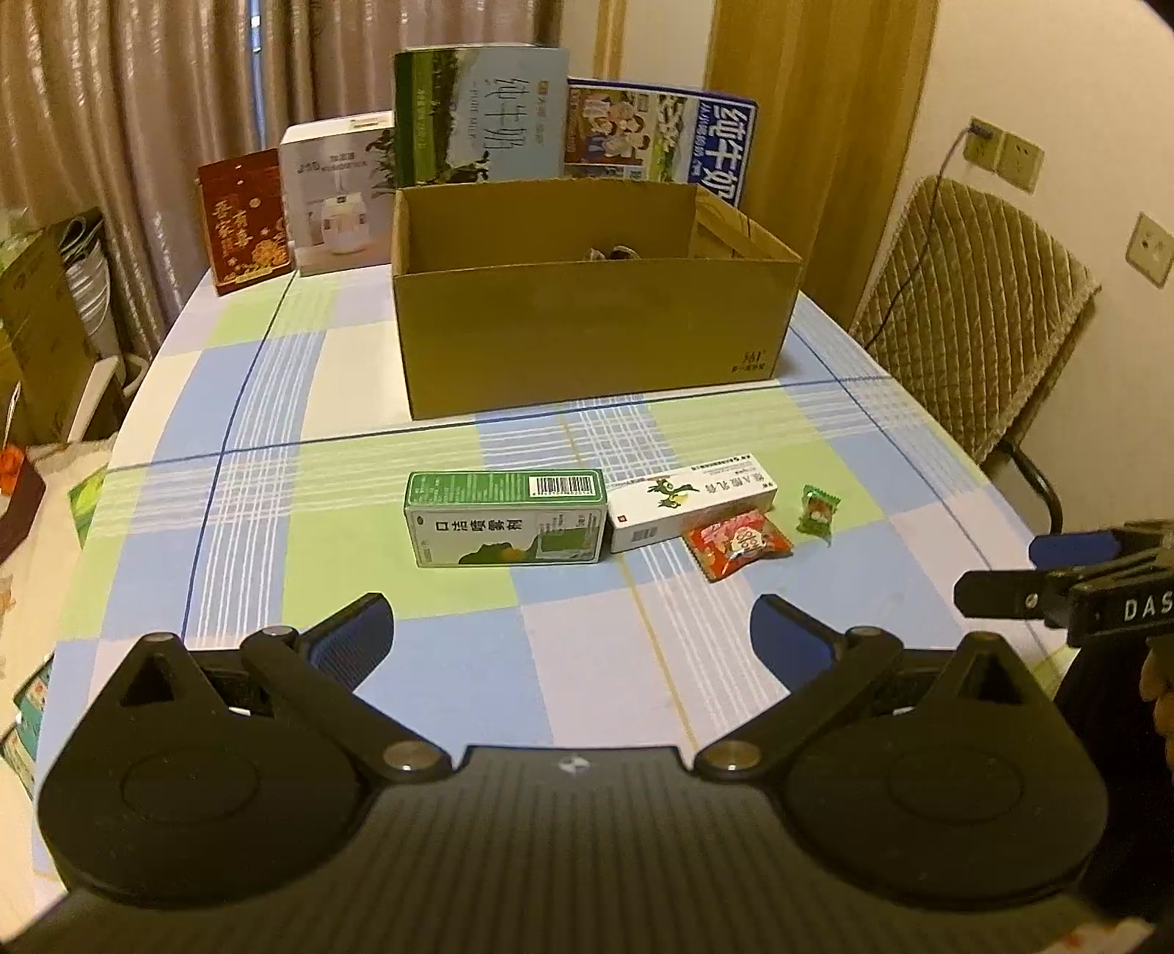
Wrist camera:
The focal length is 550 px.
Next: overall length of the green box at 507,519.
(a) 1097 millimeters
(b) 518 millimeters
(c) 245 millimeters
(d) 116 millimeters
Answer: d
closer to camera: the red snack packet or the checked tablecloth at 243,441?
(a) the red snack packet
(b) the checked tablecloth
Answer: a
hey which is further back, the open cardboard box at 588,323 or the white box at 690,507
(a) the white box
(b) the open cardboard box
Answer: b
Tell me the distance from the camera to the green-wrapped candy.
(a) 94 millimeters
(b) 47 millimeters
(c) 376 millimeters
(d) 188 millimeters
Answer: c
